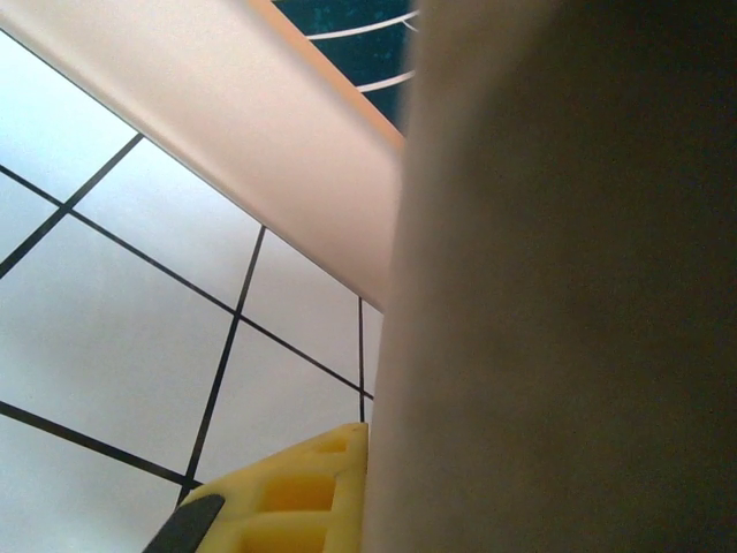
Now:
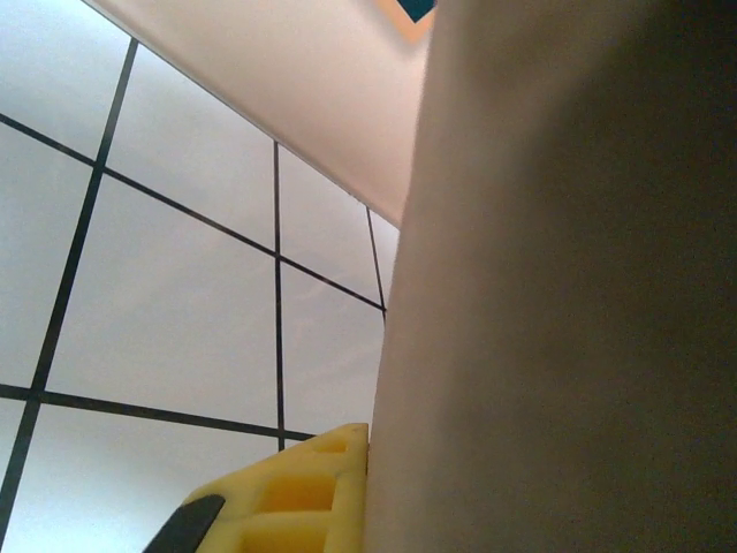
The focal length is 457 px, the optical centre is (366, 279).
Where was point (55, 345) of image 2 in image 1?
[202, 445]
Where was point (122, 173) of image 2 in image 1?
[252, 320]
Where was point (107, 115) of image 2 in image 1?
[244, 279]
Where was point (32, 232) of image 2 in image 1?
[194, 359]
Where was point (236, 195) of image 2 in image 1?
[330, 339]
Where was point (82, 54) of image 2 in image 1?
[231, 238]
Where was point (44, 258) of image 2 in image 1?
[200, 379]
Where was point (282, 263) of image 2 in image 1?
[365, 397]
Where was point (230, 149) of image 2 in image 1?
[326, 303]
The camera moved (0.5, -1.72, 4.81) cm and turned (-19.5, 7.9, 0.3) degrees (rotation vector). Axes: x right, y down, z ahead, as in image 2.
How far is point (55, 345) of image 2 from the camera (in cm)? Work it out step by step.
Match in image 1: (202, 445)
Lens distortion: small
With the camera's turn undone = (202, 445) rotated by (19.5, -7.9, -0.3) degrees = (140, 288)
Disparity in x = 140 − 55 = 85 px
Pixels from centre = 140 − 366 = -226 px
Depth = (focal length × move right − pixels from centre × move ahead) ÷ disparity = (457 × 0.5 − (-226) × 4.81) ÷ 85 = (228.5 − (-1087.06)) ÷ 85 = 1315.56 ÷ 85 = 15.5 cm
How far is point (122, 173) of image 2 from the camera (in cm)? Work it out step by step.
Match in image 1: (252, 320)
Lens distortion: small
With the camera's turn undone = (252, 320) rotated by (19.5, -7.9, -0.3) degrees = (177, 161)
Disparity in x = 177 − 122 = 55 px
Pixels from centre = 177 − 366 = -189 px
Depth = (focal length × move right − pixels from centre × move ahead) ÷ disparity = (457 × 0.5 − (-189) × 4.81) ÷ 55 = (228.5 − (-909.09)) ÷ 55 = 1137.59 ÷ 55 = 20.7 cm
